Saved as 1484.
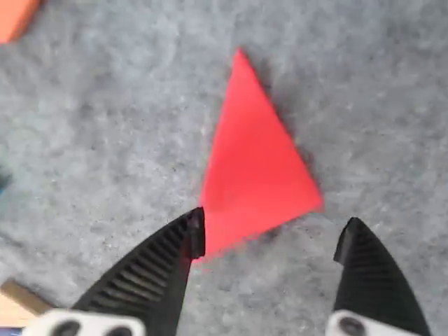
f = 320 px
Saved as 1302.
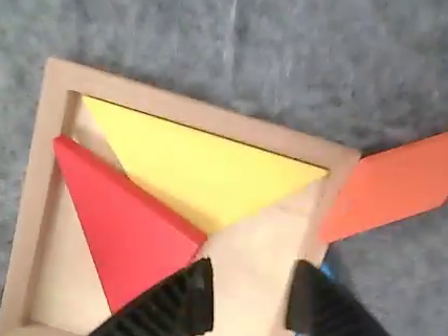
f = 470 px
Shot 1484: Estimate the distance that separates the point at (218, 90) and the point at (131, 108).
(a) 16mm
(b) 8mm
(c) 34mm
c
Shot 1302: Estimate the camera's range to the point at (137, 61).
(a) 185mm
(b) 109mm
a
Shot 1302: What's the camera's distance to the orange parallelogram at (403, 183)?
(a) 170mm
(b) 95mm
a
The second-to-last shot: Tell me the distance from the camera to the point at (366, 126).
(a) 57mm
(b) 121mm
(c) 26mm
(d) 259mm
b
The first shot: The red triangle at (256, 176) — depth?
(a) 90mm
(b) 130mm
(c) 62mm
b
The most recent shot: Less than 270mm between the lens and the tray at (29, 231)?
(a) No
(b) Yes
b
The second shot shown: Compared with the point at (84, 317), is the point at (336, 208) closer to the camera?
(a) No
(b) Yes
b
